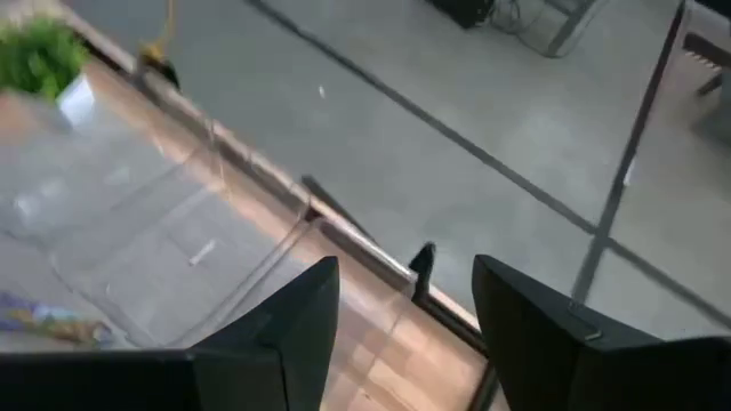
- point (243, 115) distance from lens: 1.853 m
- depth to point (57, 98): 0.527 m
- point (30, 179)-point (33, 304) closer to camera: point (33, 304)
